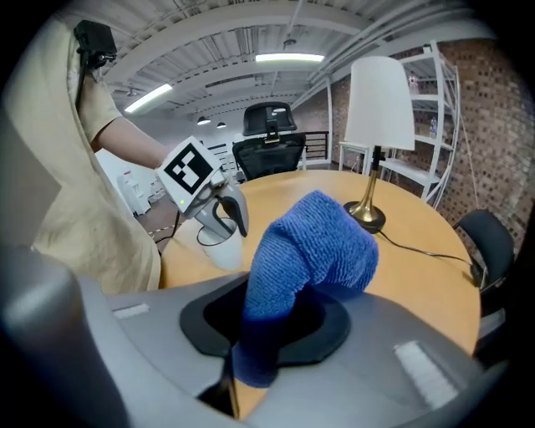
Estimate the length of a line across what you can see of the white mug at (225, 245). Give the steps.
True span ≈ 7.1 cm
Opposite edges: (206, 253), (241, 239)
Span in the image = sqrt((241 - 206)^2 + (253 - 239)^2) = 38 px
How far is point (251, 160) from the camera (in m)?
0.863
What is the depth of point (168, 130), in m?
3.295
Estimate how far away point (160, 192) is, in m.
2.986
